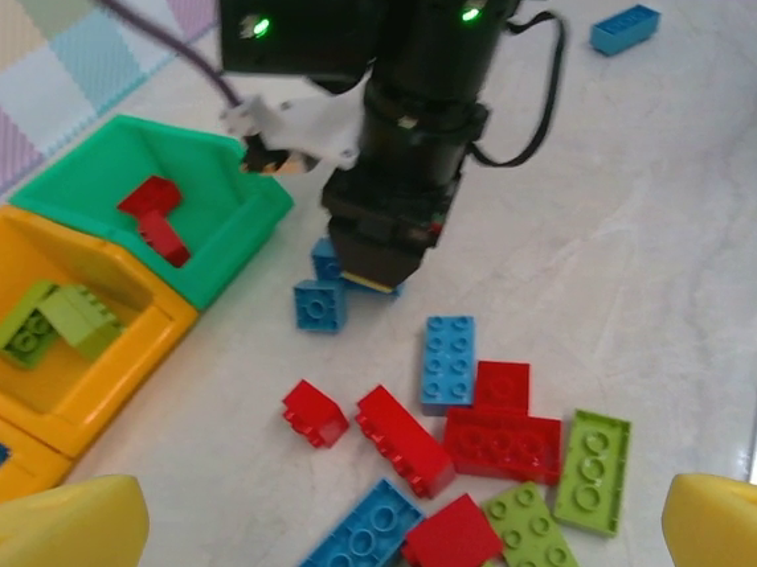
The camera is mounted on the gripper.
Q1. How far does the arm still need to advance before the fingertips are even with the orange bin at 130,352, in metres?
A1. Along the tool axis, the orange bin at 130,352 sits beyond the tool tip by 0.226 metres.

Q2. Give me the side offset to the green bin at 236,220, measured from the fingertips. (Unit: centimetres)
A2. The TCP must translate sideways to align with the green bin at 236,220, by 12.5 centimetres left.

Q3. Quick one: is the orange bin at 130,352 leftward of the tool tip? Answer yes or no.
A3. yes

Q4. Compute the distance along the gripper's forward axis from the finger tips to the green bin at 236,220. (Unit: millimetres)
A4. The green bin at 236,220 lies ahead of the gripper tips, along the gripper axis, by 317 millimetres.

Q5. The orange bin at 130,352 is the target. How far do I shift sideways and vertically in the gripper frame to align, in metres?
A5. To line the gripper up with the orange bin at 130,352 in its own frame, it should move 0.179 metres left and 0.104 metres down.

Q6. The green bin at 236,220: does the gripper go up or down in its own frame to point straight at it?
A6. To aim directly at the green bin at 236,220, the end effector must shift, in its own frame, down.

